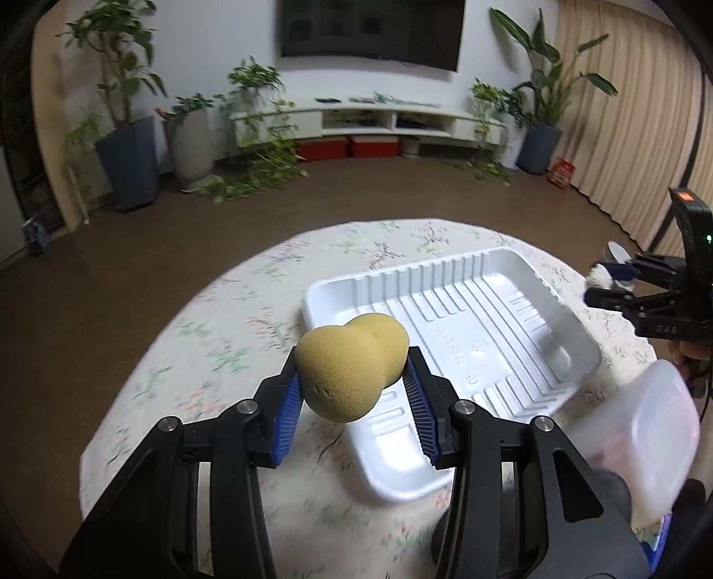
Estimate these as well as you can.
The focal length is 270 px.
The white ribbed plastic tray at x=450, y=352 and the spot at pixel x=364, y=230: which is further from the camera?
The spot at pixel x=364, y=230 sits farther back.

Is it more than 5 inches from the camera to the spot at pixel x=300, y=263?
Yep

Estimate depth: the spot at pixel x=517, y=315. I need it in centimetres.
Around 27.0 centimetres.

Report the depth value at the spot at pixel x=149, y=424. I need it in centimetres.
Around 16.0 centimetres.

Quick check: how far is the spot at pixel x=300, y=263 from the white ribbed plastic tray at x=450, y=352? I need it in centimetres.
Somewhere around 18.5 centimetres.

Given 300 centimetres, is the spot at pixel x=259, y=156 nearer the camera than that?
Yep

